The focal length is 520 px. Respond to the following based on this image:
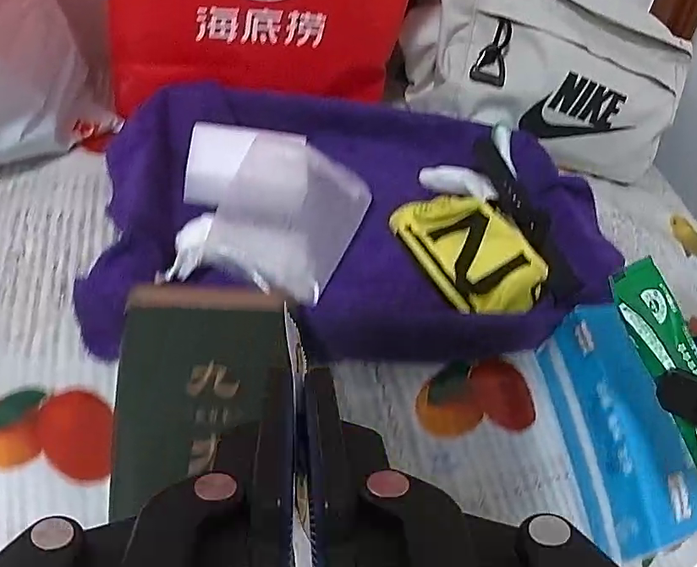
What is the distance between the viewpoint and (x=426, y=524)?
0.238ft

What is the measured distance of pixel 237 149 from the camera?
0.33 meters

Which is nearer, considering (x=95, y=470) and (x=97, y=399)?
(x=95, y=470)

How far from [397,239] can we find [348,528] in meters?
0.30

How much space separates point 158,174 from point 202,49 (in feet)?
0.37

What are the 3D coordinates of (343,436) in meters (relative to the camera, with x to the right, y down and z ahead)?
(-0.001, 0.029, 0.096)

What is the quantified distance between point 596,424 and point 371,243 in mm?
191

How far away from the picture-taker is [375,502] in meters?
0.08

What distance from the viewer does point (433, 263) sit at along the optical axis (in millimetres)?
339

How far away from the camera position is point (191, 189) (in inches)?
12.85

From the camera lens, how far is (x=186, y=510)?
0.07 meters

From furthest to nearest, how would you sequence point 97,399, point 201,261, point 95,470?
point 201,261 > point 97,399 > point 95,470

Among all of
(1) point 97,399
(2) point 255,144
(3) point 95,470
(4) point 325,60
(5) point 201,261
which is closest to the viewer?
(3) point 95,470

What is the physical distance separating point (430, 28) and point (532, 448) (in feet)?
1.18

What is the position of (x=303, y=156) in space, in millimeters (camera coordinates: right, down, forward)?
(-30, -85, 341)

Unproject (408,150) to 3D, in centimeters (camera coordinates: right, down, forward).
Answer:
(5.3, -11.3, 43.2)

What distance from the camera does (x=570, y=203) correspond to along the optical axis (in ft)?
1.32

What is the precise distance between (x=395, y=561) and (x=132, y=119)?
1.127ft

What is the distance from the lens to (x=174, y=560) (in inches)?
2.42

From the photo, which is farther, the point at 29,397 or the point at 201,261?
the point at 201,261

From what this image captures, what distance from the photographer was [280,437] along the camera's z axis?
9.3 centimetres

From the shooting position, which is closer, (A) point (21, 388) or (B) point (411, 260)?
(A) point (21, 388)

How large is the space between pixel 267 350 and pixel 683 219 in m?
0.54
